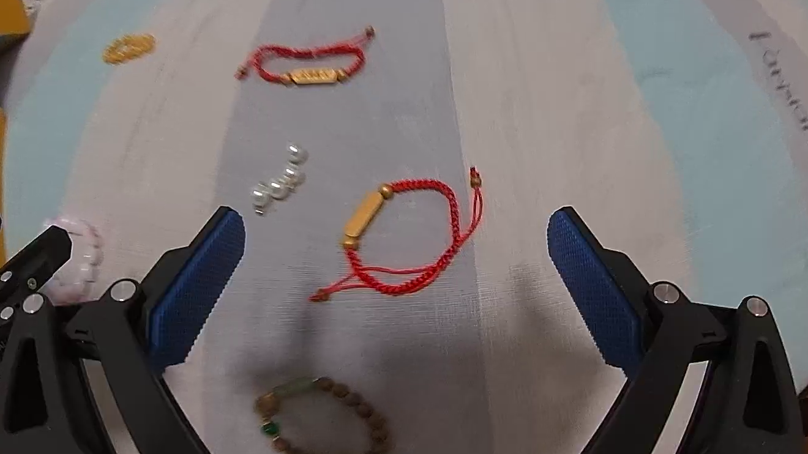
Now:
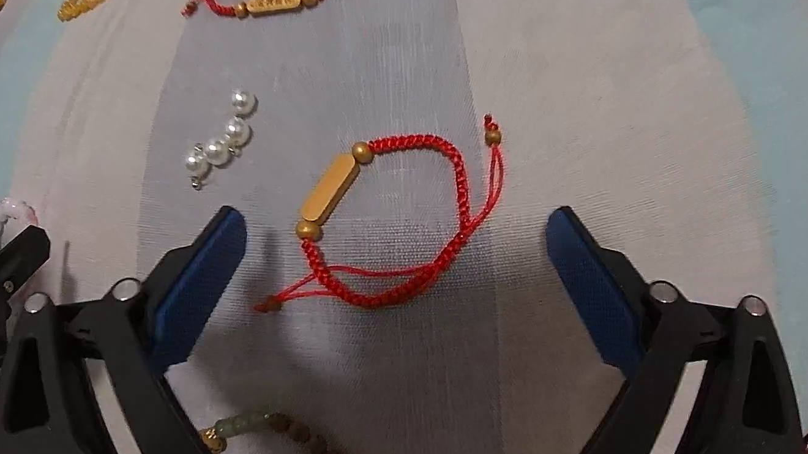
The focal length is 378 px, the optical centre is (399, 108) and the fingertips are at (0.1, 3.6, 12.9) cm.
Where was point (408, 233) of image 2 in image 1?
[418, 245]
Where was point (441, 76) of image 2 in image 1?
[441, 139]
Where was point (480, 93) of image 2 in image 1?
[467, 151]
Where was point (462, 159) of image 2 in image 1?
[455, 196]
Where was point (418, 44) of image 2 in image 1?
[424, 115]
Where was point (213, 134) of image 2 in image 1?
[273, 175]
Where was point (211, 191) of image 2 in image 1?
[271, 216]
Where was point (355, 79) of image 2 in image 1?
[380, 139]
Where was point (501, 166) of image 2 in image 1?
[481, 202]
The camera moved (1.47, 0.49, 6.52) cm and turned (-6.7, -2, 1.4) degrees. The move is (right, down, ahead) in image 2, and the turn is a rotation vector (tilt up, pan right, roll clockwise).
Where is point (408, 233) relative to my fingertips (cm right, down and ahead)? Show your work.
Match in image 1: (418, 245)
Lens distortion: too large to triangulate
Depth by eye ≈ 12.6 cm
Right of the camera ≈ 0.3 cm
Down from the camera ≈ 4.4 cm
Offset = (right, down, depth) - fingertips = (0.3, 4.4, 12.6) - (0.1, 3.6, 12.9) = (0.2, 0.8, -0.3) cm
Would closing now pinch that exact spot? yes
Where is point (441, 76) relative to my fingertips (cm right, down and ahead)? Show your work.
Match in image 1: (441, 139)
Lens distortion: small
With the camera's turn undone = (441, 139) rotated by (6.7, 2, -1.4) degrees = (455, 94)
Shift in y = 94 - 76 = 18 px
Pixels from centre = 94 - 108 = -14 px
Depth = (focal length · move down - pixels from centre · move ahead) / shift = (378 · 0.49 - (-14) · 6.52) / 18 = (185.22 - (-91.28)) / 18 = 276.5 / 18 = 15.4 cm
Right of the camera = (x - centre x) · depth / focal length = (441 - 399) · 15.4 / 378 = 1.7 cm
Down from the camera = (y - centre y) · depth / focal length = (76 - 108) · 15.4 / 378 = -1.3 cm
Offset = (right, down, depth) - fingertips = (1.7, -1.3, 15.4) - (0.1, 3.6, 12.9) = (1.6, -4.9, 2.5) cm
Would closing now pinch that exact spot? no
